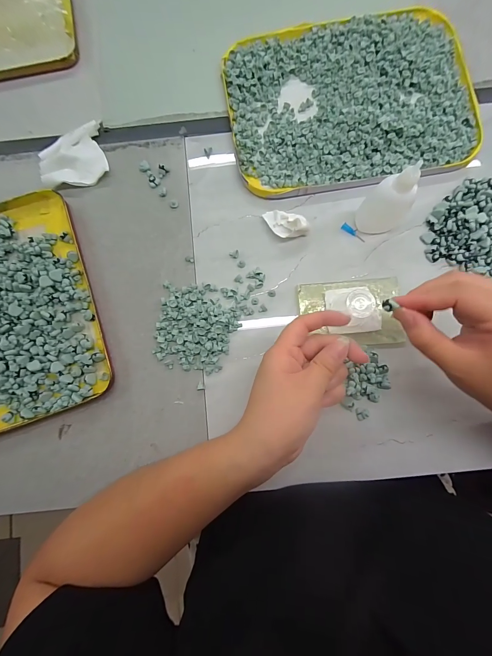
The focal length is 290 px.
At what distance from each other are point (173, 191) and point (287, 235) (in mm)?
143

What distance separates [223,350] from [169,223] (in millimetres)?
157

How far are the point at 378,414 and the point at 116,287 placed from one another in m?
0.311

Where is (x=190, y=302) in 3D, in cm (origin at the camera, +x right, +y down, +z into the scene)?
(-6.0, -2.7, 30.5)

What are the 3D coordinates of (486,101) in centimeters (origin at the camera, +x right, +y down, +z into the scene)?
(28.2, -26.6, 33.5)

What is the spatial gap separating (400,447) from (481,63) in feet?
1.483

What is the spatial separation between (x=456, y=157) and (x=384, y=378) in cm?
25.6

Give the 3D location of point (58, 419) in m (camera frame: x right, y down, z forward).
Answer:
(-0.194, 0.095, 0.296)

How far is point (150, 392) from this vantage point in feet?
0.990

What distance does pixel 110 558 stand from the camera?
0.720ft

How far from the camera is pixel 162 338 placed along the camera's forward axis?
0.988ft

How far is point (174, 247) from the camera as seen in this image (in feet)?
1.045

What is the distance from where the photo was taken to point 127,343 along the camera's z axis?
1.008 ft

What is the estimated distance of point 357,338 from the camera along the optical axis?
0.981 ft

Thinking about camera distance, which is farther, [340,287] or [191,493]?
[340,287]

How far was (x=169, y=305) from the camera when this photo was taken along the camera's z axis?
304 mm

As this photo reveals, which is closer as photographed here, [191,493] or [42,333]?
[191,493]

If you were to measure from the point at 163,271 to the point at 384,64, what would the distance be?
0.347m

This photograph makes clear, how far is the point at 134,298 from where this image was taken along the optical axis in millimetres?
311

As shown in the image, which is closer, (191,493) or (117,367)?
(191,493)

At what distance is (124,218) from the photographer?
0.323 metres
